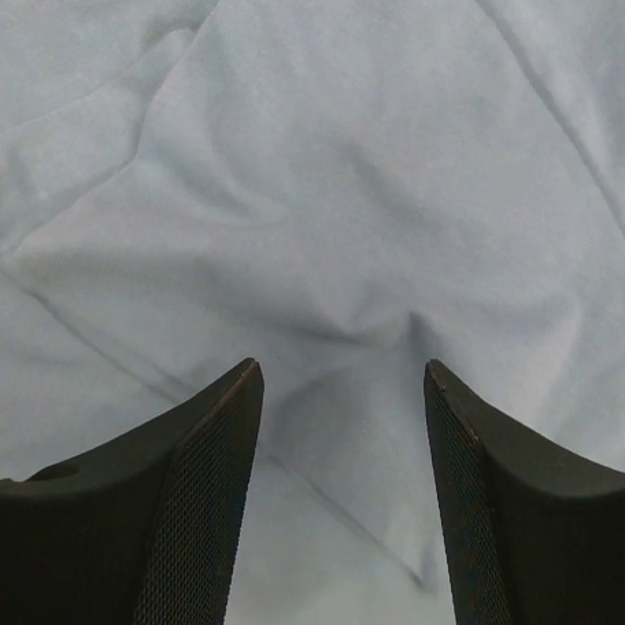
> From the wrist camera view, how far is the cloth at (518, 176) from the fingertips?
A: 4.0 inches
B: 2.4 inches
A
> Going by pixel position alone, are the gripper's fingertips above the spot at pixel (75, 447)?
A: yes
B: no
A
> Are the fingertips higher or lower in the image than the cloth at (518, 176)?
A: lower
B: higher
A
